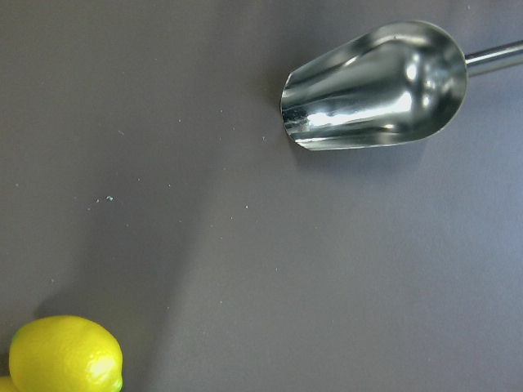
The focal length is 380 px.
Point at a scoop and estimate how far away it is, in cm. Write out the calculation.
Location: (377, 86)
Edges: (391, 24), (414, 140)
Size in pixels = √((414 - 391)² + (140 - 24)²) = 118 px
True size ≈ 9.6 cm
Distance from the camera = focal length × true size / size in pixels = 380 × 9.6 / 118 = 30.9 cm
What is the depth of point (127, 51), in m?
0.324
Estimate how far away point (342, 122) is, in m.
0.315
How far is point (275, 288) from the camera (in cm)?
33.4
